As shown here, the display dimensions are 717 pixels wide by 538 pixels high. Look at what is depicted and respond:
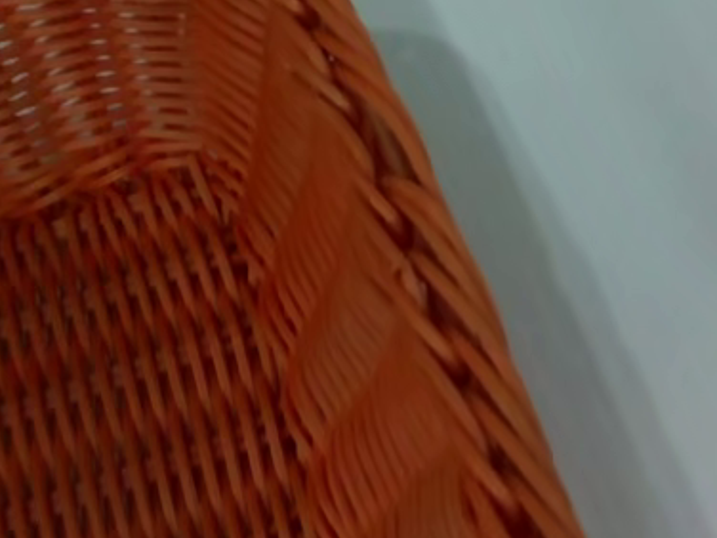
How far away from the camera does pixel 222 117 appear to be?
29.5cm

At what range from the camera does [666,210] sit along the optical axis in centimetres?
30.8

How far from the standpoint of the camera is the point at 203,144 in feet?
1.012

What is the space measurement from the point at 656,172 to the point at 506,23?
0.201 feet

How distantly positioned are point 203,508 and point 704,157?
158 mm

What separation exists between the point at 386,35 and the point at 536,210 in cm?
7.0

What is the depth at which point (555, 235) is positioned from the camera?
1.015 feet

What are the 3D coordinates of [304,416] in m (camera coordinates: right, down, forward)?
(-0.013, 0.036, 0.283)

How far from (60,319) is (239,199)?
58 mm

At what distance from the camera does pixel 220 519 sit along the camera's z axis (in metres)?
0.283

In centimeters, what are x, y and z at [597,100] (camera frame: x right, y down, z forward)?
(6.6, -4.7, 32.0)

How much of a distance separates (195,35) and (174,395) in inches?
3.60

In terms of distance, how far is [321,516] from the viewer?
0.278 meters

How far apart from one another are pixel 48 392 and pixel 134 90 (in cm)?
8.2

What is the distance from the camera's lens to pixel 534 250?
1.014 ft

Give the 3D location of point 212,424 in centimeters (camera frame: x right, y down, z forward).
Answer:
(-3.7, 3.9, 29.3)

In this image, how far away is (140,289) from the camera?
12.04 inches

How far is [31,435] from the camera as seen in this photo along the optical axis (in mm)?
297
